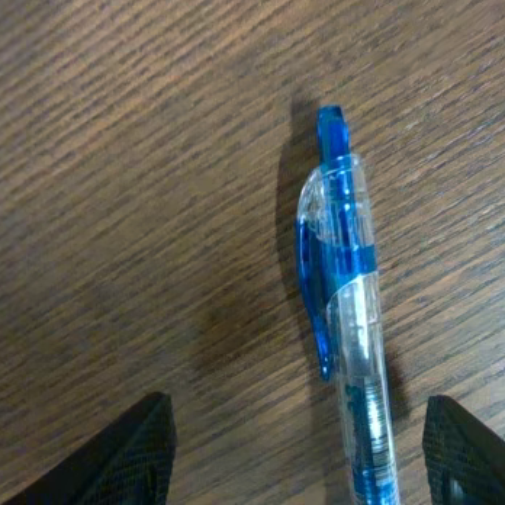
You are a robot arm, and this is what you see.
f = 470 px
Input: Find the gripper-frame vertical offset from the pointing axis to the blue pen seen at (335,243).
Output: 3.3 centimeters up
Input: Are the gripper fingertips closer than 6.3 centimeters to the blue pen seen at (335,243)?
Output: Yes
